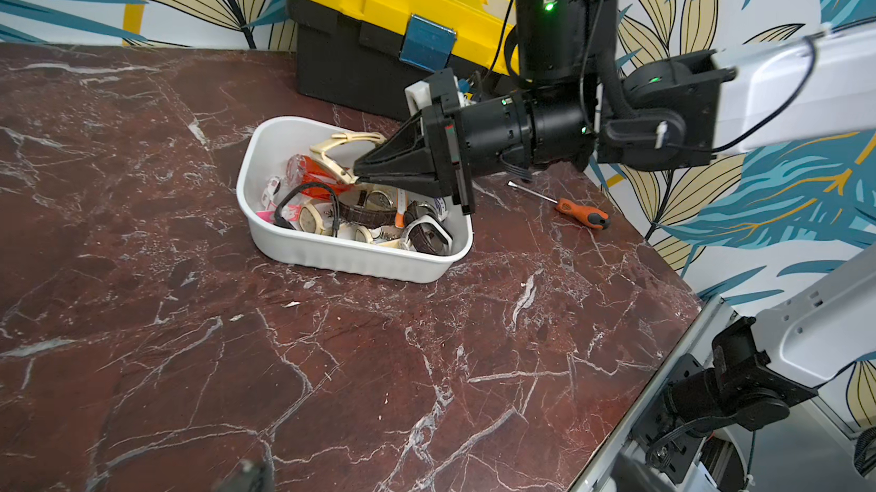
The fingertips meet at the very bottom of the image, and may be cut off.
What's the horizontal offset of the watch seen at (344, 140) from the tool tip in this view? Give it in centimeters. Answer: 9.9 centimeters left
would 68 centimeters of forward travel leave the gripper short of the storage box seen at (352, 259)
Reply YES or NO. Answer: NO
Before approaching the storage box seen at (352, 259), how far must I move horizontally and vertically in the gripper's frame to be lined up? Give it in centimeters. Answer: 9.4 centimeters left, 6.6 centimeters down
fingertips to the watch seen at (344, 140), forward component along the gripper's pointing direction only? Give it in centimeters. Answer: 32.1 centimeters
